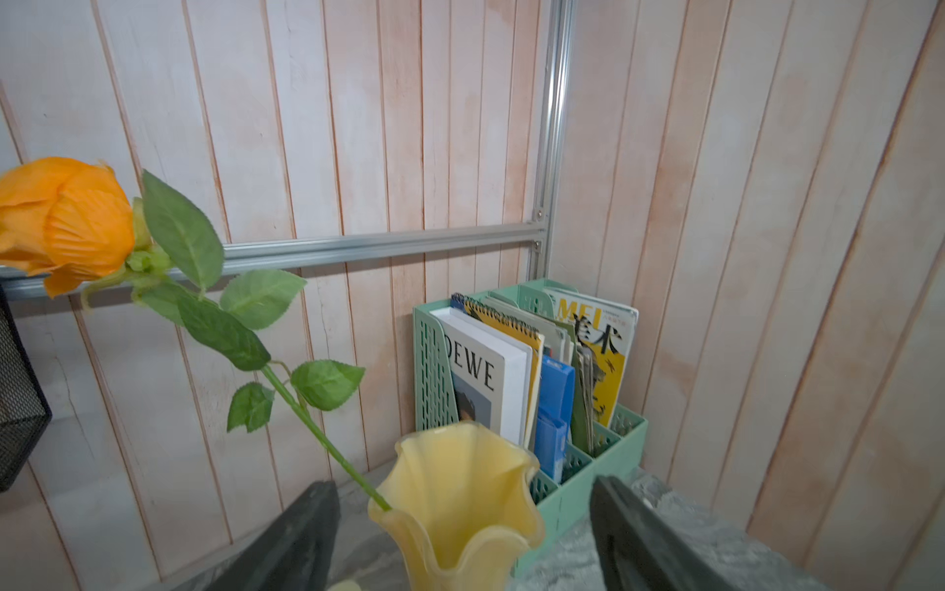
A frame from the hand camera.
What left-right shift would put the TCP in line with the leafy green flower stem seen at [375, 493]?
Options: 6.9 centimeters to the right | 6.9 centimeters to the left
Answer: 6.9 centimeters to the left
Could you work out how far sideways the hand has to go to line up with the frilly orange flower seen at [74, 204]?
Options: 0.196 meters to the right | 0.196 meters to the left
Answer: 0.196 meters to the left
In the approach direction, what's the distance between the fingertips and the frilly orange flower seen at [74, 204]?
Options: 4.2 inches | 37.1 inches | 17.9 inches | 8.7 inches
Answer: 4.2 inches
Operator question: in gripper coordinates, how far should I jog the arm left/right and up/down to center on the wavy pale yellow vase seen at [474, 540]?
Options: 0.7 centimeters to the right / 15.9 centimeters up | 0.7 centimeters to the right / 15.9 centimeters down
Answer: 0.7 centimeters to the right / 15.9 centimeters down
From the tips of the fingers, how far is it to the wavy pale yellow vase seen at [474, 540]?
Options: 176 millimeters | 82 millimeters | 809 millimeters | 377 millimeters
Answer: 176 millimeters
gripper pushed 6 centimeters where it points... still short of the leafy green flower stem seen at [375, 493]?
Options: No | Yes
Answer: Yes
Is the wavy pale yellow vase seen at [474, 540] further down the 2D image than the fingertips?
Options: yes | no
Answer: yes
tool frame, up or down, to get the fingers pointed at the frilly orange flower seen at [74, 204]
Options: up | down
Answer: up
